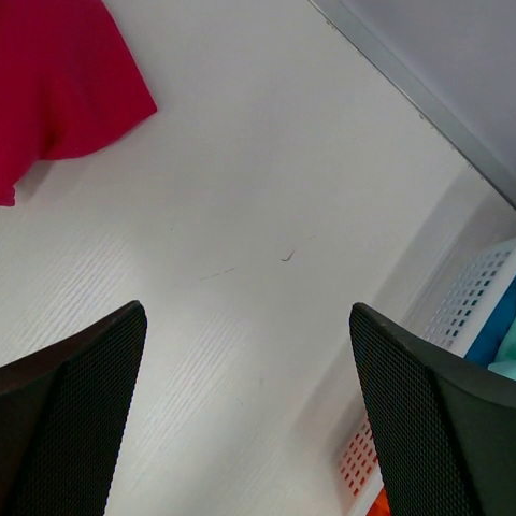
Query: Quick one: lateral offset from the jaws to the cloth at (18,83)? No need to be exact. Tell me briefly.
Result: About 159 millimetres left.
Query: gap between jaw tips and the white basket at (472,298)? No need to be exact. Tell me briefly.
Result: 289 millimetres in a straight line.
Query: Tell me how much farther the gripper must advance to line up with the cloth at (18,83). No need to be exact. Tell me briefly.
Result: Roughly 192 millimetres.
